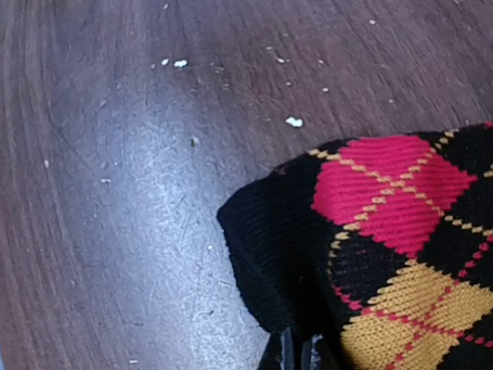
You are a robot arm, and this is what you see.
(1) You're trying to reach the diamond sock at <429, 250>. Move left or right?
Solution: right
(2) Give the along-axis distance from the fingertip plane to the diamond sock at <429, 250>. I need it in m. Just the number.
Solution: 0.011
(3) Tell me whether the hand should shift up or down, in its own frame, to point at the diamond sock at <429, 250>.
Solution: up
